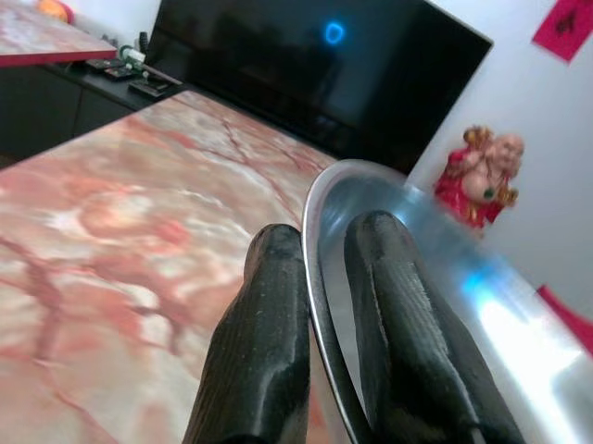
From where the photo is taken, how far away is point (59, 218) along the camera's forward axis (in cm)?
33.0

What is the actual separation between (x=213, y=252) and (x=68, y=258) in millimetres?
135

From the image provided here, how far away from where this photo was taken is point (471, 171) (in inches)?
54.95

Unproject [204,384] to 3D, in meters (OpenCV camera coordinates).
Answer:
(-0.016, 0.026, 0.060)

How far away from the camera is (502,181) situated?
142.3 cm

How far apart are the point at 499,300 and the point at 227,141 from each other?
60.5 cm

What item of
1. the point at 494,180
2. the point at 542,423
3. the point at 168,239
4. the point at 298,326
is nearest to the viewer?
the point at 298,326

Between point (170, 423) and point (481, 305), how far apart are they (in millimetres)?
196

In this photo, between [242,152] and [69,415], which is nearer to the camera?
[69,415]

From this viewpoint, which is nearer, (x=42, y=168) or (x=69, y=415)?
(x=69, y=415)

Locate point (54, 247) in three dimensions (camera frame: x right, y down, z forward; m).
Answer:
(-0.198, 0.020, 0.299)

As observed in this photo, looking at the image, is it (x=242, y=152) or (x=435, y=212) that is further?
(x=242, y=152)

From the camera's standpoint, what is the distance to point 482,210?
1454 mm

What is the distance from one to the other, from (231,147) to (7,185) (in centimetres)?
40.4

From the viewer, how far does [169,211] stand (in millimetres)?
419

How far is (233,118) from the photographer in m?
0.88

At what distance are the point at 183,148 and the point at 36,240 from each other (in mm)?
325

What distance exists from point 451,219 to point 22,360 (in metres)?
0.26

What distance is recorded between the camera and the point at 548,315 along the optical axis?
0.655 ft

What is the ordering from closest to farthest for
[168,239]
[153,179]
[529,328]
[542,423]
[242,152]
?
[542,423] → [529,328] → [168,239] → [153,179] → [242,152]

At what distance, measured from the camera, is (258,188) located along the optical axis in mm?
599

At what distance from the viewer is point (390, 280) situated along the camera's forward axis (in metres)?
0.07

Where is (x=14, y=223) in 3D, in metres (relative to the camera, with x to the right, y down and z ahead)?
(-0.232, 0.000, 0.302)
